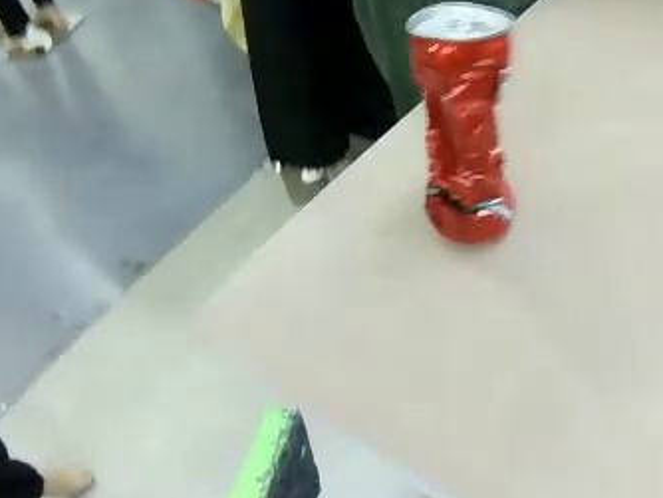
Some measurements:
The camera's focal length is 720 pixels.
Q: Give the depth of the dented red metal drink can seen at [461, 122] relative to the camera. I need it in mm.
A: Approximately 353 mm.
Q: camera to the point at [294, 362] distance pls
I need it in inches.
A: Roughly 14.8 in from the viewpoint.
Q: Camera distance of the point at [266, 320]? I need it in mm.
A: About 402 mm.
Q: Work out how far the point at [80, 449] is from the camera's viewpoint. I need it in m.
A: Its depth is about 1.432 m.
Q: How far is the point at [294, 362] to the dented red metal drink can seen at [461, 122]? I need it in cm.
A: approx 15.1 cm
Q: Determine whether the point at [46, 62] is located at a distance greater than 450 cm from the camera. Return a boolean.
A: False
